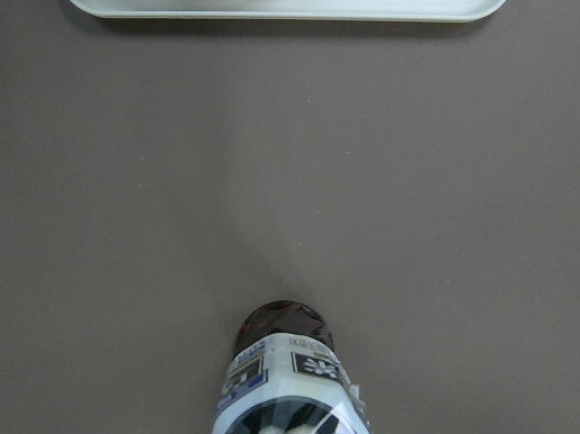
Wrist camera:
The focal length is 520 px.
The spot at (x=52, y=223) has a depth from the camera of 355 mm.
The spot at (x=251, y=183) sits 357 mm from the camera.
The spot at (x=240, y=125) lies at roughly 357 mm from the camera.
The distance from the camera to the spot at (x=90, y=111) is 355 mm.
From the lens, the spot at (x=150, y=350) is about 355 mm away.
